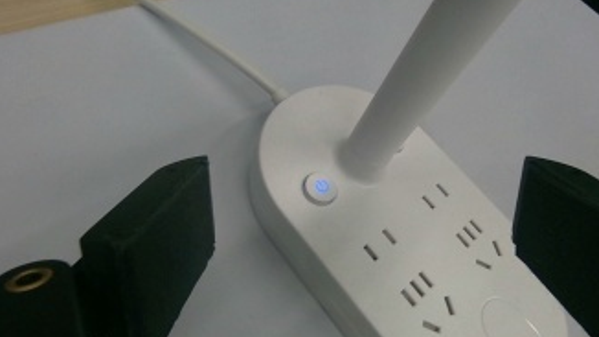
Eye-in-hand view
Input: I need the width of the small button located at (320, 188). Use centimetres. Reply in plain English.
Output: The small button located at (320, 188) has a width of 1.6 centimetres.
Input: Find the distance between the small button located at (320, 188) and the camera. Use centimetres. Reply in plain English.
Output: Judging by eye, the small button located at (320, 188) is 18.2 centimetres from the camera.
